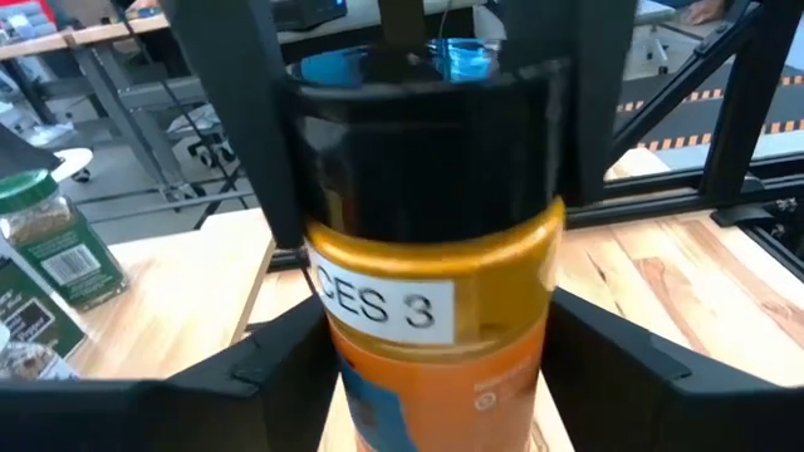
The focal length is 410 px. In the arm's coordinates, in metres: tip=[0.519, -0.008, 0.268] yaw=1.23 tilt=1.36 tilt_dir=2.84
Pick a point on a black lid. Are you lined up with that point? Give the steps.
Black lid: pixel (429, 119)
Spot straight below the gripper: (442, 301)
Error right in the picture ~ 0.003 m
Error up in the picture ~ -0.035 m (measured parallel to the ground, though from here the point appears above the landing spot)
Picture right, in the arm's axes = (cos(yaw), sin(yaw)) = (cos(1.23), sin(1.23)) = (0.334, 0.942)
Picture up, in the arm's axes = (-sin(yaw), cos(yaw)) = (-0.942, 0.334)
Move = error right * picture right + error up * picture up = 0.003 * (0.334, 0.942) + (-0.035) * (-0.942, 0.334) = (0.034, -0.009) m
Goal = tip + move = (0.519, -0.008) + (0.034, -0.009) = (0.553, -0.017) m
Length of the move = sqrt(0.034**2 + (-0.009)**2) = 0.035 m
Lined up (within 0.02 m)? 0.035 >= 0.02, so no
